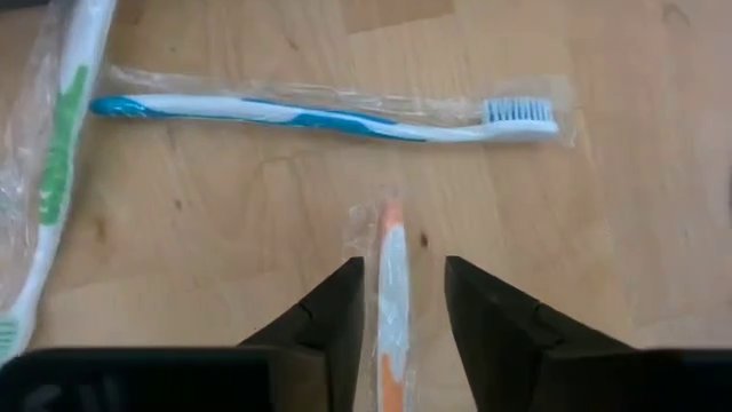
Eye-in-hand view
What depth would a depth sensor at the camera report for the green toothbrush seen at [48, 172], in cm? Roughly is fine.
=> 14 cm
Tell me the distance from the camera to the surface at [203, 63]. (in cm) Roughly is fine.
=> 15 cm
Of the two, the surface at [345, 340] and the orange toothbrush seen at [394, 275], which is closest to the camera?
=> The surface at [345, 340]
